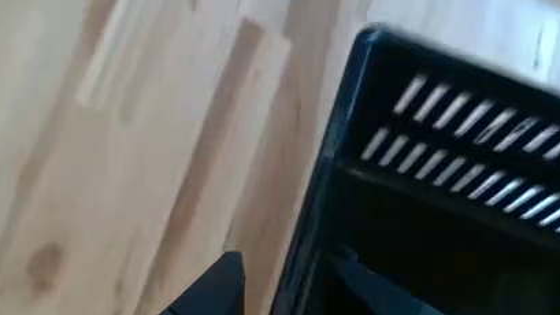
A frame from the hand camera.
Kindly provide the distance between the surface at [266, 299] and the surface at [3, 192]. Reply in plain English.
About 7.6 inches, straight-line.

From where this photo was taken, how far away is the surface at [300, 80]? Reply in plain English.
It's 14.2 inches away.

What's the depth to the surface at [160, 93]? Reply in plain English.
Roughly 12.3 inches.

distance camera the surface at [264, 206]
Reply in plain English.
Maybe 13.1 inches.

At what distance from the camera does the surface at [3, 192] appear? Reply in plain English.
It's about 10.3 inches away.

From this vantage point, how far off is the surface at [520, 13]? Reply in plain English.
Around 18.6 inches.

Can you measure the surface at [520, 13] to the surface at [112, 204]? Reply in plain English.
They're about 17.0 inches apart.

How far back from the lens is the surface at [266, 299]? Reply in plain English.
I'd estimate 12.7 inches.

